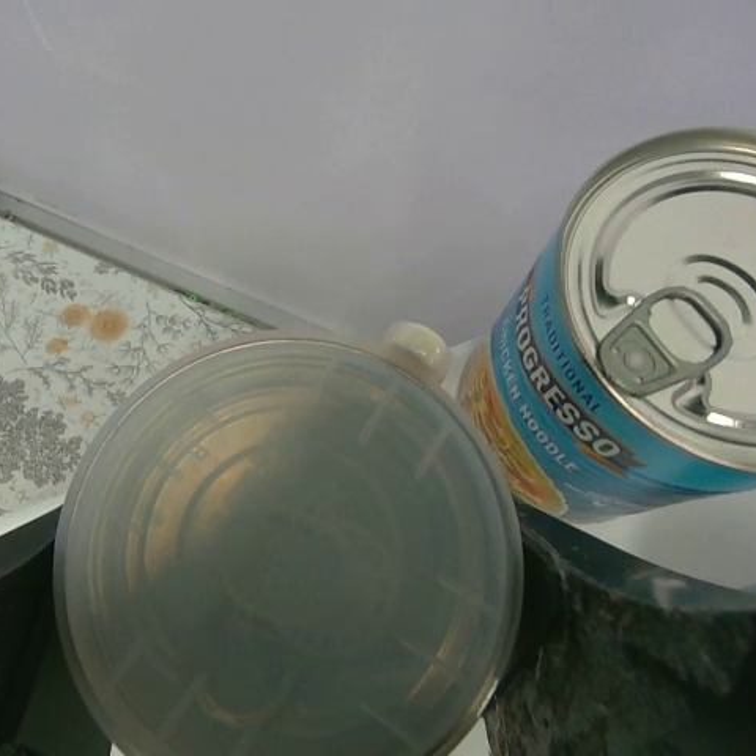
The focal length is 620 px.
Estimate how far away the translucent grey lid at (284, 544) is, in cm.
8.6
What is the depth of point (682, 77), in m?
0.287
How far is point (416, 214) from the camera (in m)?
0.443
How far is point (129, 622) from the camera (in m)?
0.082
